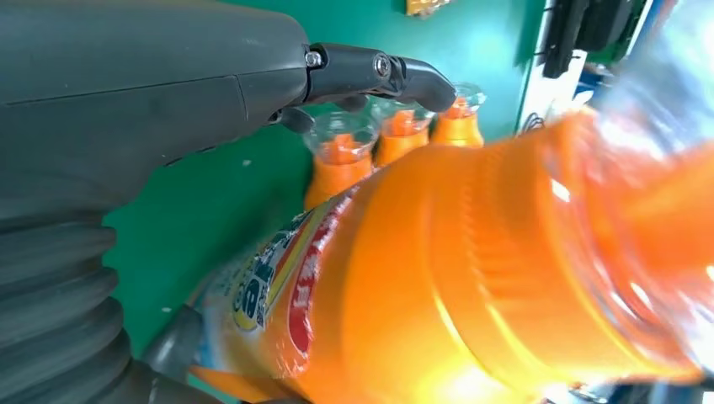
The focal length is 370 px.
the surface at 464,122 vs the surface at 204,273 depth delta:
0.15 metres
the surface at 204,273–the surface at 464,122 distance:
0.31 metres
